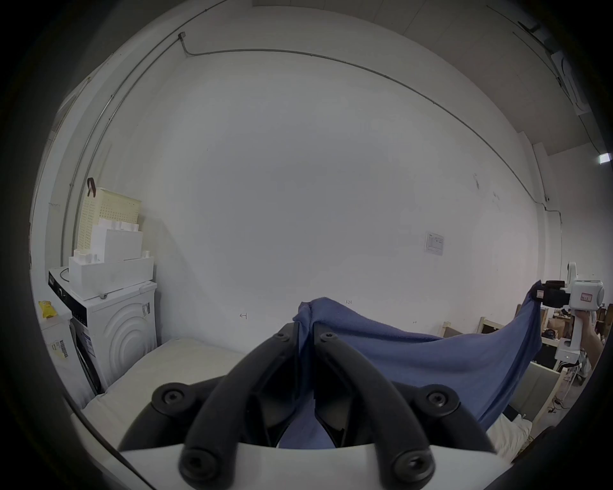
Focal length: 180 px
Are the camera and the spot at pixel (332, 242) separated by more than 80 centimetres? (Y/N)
Y
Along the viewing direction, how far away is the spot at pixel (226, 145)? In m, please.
1.044 metres
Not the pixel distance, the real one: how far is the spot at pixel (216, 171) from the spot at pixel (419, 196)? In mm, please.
1491 millimetres
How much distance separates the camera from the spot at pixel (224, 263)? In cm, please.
103.8 centimetres
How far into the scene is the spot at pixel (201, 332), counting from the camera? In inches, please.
39.3 inches
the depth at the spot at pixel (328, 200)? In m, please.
1.120 metres
